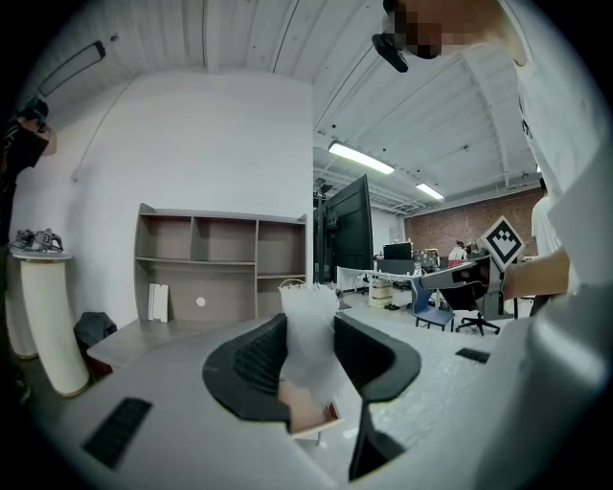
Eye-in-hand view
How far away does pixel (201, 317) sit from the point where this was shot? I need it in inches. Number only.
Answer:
24.9
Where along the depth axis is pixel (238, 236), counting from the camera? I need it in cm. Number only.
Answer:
74.7
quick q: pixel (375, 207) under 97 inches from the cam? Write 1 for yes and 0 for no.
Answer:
0
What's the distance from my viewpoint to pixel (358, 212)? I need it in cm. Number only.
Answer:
103.8
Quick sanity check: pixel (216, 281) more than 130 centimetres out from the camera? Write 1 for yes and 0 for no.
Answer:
0
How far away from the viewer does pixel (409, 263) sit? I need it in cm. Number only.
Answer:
204.6
